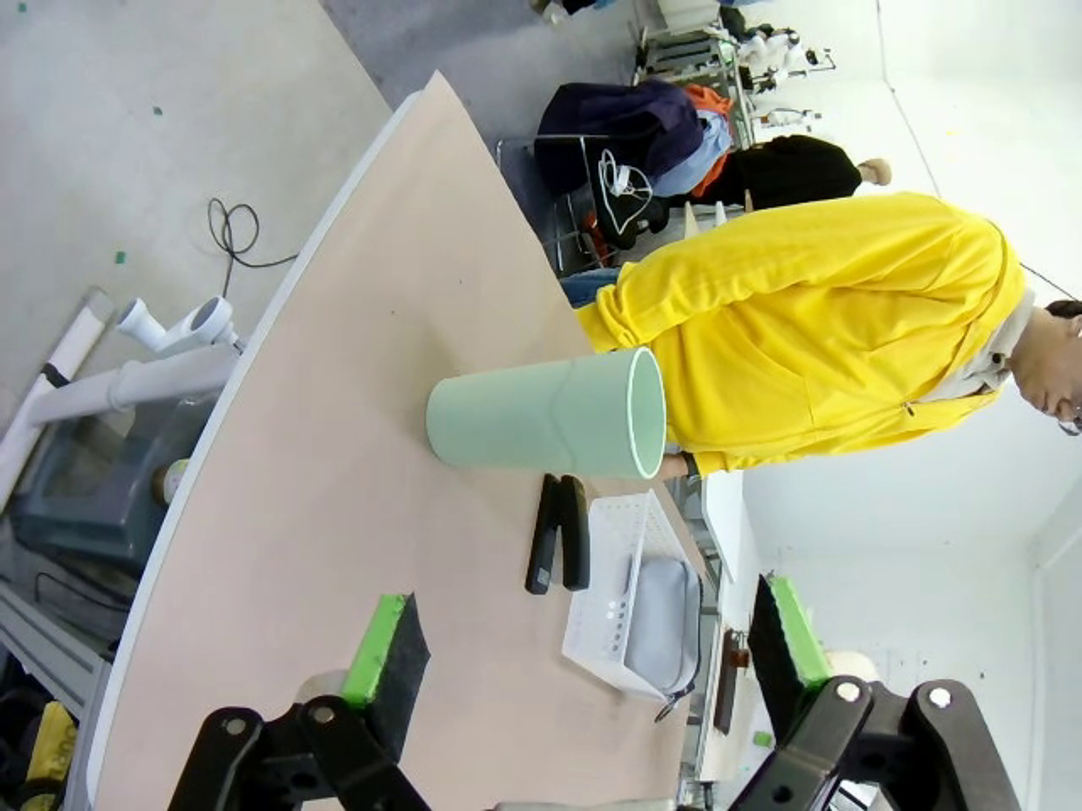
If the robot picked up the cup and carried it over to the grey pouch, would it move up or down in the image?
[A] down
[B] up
[A]
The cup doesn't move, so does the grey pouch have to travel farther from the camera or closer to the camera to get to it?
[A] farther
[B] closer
[B]
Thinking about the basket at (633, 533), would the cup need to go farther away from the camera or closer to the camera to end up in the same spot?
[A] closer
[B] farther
[B]
